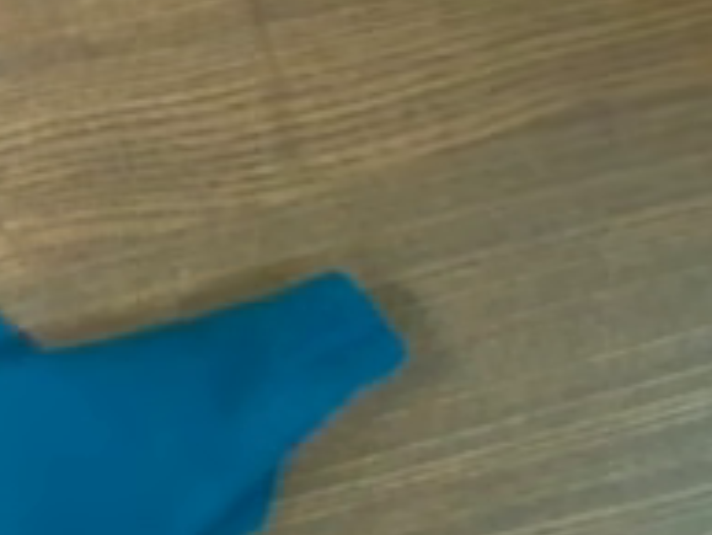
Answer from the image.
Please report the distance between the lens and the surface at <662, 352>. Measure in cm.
Maybe 31 centimetres.
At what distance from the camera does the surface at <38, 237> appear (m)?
Estimated at 0.30 metres.
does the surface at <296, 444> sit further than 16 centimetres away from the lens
Yes
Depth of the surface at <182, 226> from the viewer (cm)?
About 31 centimetres.
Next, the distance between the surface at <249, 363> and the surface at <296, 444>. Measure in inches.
1 inch
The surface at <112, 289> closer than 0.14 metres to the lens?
No
